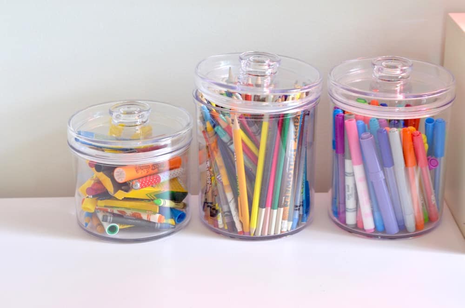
Question: What is the length of the yellow pencil located at [241, 177] at its widest or tallest, whichever is longer, in m? Answer in JSON.
Answer: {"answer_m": 0.17}

Question: The canister lid located at [257, 83] to the pink pencil located at [271, 179], how far, in m? Answer in JSON.
Answer: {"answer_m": 0.13}

Question: How long does the canister lid located at [257, 83] measure from end to end, in m? Answer in JSON.
Answer: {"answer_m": 0.17}

